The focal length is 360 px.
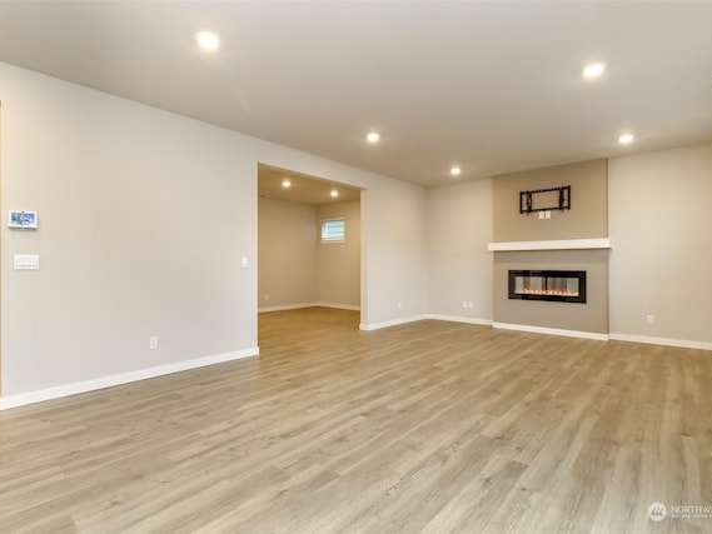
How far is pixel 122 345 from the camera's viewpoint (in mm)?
3490

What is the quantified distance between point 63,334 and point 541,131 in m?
5.59

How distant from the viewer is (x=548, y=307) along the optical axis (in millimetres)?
6231

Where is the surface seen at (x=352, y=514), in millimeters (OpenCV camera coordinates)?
(-21, 1178, 1731)

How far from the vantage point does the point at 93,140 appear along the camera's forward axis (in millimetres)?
3315

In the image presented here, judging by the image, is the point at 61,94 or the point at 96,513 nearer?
the point at 96,513

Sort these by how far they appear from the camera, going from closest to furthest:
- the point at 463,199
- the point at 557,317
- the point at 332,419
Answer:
the point at 332,419, the point at 557,317, the point at 463,199

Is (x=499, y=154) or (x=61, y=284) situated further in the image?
(x=499, y=154)

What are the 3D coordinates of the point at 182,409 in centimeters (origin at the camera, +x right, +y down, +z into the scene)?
(-142, 117, 291)

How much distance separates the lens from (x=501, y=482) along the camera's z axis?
6.66 feet

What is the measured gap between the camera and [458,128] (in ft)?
14.6

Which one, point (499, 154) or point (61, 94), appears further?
point (499, 154)

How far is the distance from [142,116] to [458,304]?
243 inches

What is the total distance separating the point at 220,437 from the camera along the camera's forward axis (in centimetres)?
246

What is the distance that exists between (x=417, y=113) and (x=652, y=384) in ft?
11.9

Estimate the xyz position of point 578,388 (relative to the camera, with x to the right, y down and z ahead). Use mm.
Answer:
(2114, 1156, 3563)

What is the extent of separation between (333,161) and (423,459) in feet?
15.2

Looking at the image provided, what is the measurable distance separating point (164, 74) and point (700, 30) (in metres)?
4.09

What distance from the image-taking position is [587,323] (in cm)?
586

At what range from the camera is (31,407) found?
2.88 meters

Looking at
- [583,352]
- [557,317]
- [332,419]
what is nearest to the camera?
[332,419]

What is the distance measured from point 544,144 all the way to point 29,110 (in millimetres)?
5758

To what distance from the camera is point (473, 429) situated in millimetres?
2653
